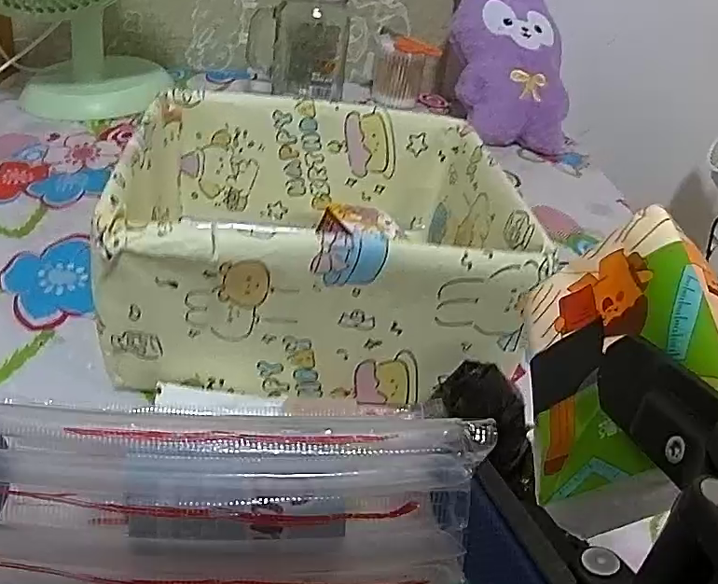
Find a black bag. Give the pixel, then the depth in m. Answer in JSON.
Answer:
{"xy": [482, 391], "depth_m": 0.236}

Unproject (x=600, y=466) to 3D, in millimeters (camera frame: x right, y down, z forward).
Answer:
(61, 41, 127)

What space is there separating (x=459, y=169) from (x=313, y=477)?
27.2cm

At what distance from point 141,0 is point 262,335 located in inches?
21.84

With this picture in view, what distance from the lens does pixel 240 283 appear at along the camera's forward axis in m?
0.216

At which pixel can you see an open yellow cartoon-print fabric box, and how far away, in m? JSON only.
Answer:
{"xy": [305, 316], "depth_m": 0.233}

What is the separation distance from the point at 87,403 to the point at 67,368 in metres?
0.027

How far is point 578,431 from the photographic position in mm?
136

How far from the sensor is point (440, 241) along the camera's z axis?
35.7cm

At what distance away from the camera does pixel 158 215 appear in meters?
0.296

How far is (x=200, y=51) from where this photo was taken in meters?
0.645

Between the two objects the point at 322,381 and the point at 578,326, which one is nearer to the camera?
the point at 578,326

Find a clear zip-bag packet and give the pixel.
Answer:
(221, 521)

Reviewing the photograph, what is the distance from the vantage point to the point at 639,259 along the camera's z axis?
0.458 ft

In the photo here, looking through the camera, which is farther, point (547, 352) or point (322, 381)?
point (322, 381)

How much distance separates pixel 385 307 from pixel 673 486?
14.1cm

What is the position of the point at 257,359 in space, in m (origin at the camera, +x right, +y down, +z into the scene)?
(-0.044, 0.030, 0.247)

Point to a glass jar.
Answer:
(311, 46)

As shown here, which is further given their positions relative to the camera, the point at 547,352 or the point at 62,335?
the point at 62,335

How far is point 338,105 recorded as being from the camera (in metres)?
0.334

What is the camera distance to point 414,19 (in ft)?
2.140

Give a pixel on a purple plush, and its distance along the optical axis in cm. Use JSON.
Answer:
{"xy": [510, 64], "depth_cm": 57.2}
